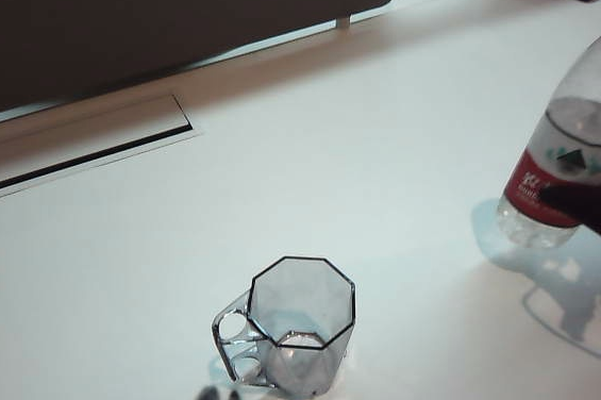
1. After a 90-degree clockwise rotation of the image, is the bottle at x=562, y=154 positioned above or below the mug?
below
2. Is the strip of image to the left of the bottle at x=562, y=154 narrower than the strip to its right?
no
